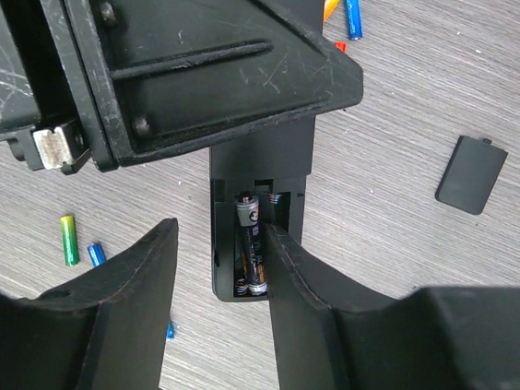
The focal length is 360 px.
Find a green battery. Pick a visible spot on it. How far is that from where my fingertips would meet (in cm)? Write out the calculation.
Where the fingertips would meet: at (219, 231), depth ≈ 14.9 cm
Green battery: at (68, 222), depth ≈ 30.8 cm
Ahead = object depth - fingertip depth = 30.8 - 14.9 = 15.9 cm
Right of the fingertips ≈ -13.2 cm
Down from the fingertips ≈ 1.2 cm
Distance = sqrt(ahead^2 + right^2 + down^2) = sqrt(15.9^2 + (-13.2)^2 + 1.2^2) = 20.7 cm
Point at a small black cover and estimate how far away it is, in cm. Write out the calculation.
Position in the image: (476, 164)
Edge pixels: (456, 207), (486, 139)
Apparent span = sqrt((486 - 456)^2 + (207 - 139)^2) = 74 px
True span ≈ 5.8 cm
Depth = focal length * true span / apparent span = 360 * 5.8 / 74 = 28.2 cm
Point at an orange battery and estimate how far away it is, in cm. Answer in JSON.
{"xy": [332, 1], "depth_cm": 28.5}
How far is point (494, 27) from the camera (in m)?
0.286
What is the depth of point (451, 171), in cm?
28.8
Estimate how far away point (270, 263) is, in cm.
13.3
